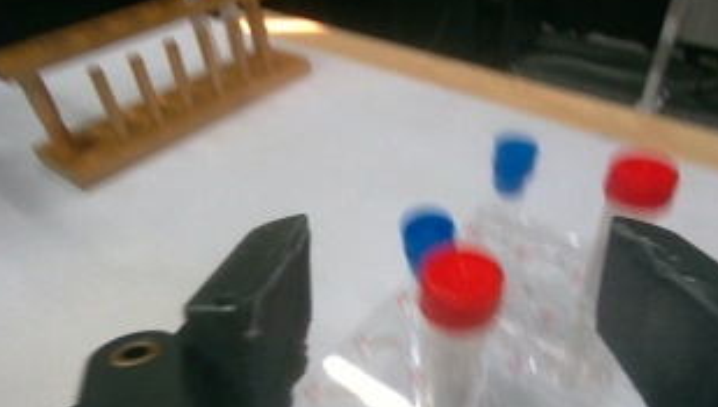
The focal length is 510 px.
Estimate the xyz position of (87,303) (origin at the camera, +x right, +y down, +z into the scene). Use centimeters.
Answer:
(-15.4, 5.7, 29.9)

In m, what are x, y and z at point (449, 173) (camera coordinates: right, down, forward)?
(0.068, -0.022, 0.371)

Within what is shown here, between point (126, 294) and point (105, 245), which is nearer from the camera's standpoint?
point (126, 294)

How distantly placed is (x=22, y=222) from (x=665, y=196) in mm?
389

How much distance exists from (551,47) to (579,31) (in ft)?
0.539

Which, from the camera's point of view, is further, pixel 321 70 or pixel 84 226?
pixel 321 70

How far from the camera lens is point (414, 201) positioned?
1.144ft

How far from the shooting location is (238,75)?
472 millimetres

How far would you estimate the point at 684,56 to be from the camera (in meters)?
1.845

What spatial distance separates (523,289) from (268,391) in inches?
5.39

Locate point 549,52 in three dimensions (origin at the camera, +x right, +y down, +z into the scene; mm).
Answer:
(765, -605, 1981)

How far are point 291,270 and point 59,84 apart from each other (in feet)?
1.806

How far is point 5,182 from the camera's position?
0.404 m

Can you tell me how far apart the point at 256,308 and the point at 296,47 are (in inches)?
21.65

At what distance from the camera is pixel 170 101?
46.3 cm

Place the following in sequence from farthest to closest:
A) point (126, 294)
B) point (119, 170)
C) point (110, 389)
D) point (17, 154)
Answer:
1. point (17, 154)
2. point (119, 170)
3. point (126, 294)
4. point (110, 389)

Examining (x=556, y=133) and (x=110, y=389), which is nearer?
(x=110, y=389)

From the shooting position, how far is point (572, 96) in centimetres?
48.8

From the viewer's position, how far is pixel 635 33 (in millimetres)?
1944

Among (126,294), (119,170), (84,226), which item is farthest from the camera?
(119,170)

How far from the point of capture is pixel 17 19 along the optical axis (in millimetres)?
1000

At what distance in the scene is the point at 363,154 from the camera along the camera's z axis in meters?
0.399

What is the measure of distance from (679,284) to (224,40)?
0.606m
